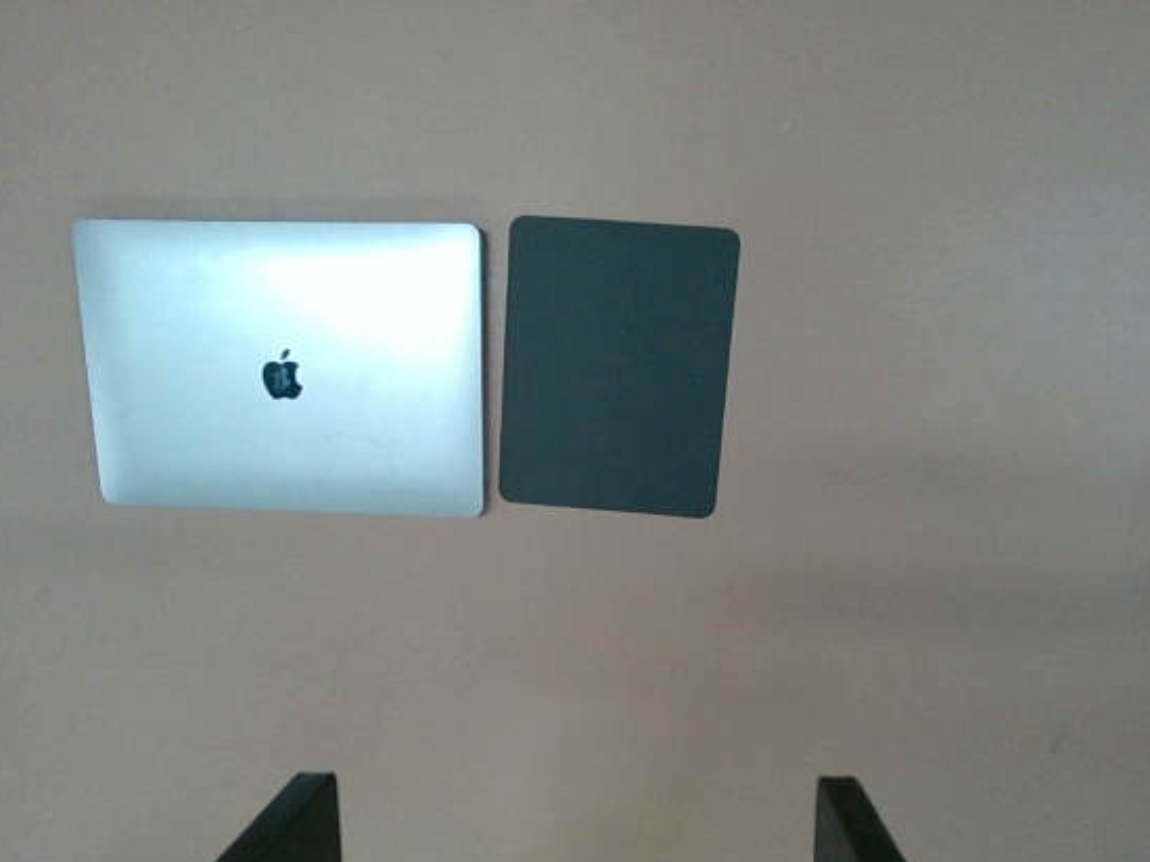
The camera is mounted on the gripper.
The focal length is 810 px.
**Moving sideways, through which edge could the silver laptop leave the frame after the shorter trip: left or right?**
left

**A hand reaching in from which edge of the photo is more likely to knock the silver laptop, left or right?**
left

